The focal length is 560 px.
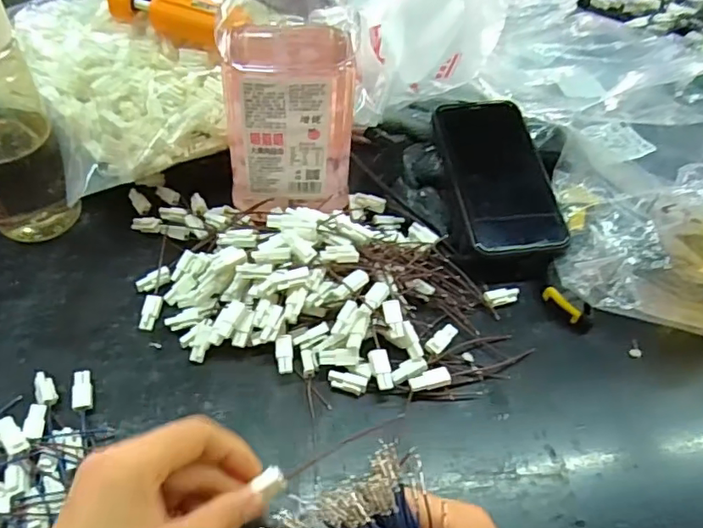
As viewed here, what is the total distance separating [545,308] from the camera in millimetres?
424

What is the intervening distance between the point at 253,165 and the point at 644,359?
309 millimetres

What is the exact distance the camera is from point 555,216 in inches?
17.37

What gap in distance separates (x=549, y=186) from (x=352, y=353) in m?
0.221

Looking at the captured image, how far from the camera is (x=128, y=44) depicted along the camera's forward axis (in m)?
0.438

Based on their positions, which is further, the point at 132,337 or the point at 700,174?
the point at 700,174

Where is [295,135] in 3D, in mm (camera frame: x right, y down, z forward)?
(-40, -91, 391)

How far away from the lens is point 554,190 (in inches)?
18.26

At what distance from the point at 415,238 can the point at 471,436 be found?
0.523 feet

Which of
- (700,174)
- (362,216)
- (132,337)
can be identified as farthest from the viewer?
(700,174)

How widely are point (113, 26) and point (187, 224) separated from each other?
184 mm

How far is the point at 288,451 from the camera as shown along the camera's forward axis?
0.338 meters

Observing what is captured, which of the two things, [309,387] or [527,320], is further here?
[527,320]

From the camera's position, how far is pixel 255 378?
365 millimetres

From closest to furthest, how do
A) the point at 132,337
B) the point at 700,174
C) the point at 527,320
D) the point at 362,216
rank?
the point at 132,337 < the point at 527,320 < the point at 362,216 < the point at 700,174

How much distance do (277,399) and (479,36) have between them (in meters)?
0.388

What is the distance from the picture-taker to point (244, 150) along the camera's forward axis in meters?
0.400

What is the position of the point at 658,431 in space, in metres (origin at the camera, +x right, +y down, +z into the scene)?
(0.194, 0.106, 0.368)

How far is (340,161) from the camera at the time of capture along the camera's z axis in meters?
0.421

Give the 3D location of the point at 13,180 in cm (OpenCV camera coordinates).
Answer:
(-27.5, -6.8, 43.3)

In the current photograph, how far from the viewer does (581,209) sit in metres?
0.460

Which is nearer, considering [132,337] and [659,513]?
[659,513]

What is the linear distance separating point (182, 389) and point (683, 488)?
310mm
